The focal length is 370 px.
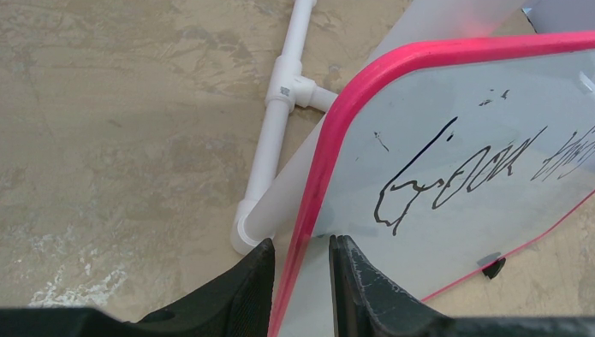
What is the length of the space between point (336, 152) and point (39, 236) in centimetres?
30.3

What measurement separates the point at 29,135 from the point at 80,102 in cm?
5.2

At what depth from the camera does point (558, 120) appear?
170 mm

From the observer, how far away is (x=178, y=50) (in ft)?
1.413

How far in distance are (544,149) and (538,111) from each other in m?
0.053

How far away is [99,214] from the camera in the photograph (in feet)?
1.082

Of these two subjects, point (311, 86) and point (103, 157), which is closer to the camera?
point (103, 157)

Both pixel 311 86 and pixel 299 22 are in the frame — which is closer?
pixel 311 86

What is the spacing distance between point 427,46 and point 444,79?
1.5 centimetres

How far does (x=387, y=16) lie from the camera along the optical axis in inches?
23.22

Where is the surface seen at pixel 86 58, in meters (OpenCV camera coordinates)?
(-0.212, -0.111, 0.391)

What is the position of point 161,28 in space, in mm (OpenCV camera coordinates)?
(-154, -159, 436)

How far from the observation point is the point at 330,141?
0.103 metres

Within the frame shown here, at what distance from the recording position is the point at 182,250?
0.337m

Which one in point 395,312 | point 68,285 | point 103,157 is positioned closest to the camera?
point 395,312

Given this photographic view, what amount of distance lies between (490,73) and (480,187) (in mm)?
97

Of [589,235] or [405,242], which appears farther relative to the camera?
[589,235]

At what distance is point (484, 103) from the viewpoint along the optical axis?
12.6cm

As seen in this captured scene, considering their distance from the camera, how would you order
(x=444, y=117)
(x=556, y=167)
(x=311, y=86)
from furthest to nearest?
(x=311, y=86) → (x=556, y=167) → (x=444, y=117)

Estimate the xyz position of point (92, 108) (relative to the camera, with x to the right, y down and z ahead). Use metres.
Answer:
(-0.196, -0.057, 0.370)

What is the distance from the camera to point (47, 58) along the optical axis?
1.242 feet

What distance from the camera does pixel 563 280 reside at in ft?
1.553

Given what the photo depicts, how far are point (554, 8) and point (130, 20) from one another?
2.766 ft
